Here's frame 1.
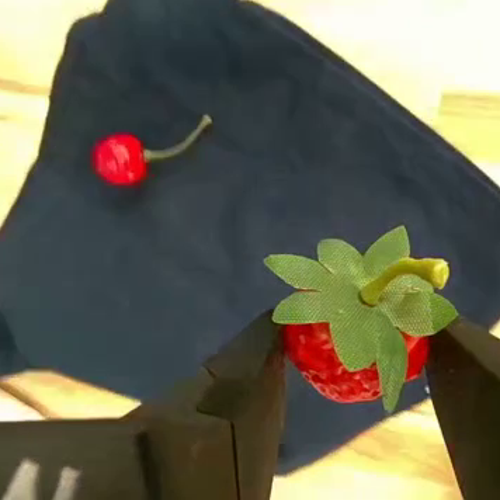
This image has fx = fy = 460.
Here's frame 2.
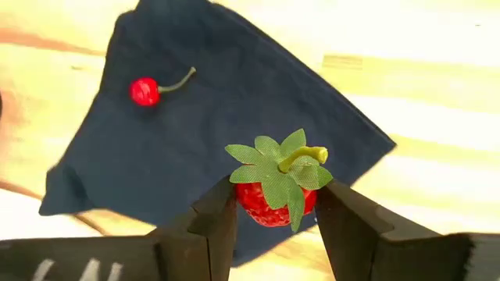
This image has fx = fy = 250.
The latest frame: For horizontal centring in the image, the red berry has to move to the right.
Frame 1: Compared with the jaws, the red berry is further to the left in the image.
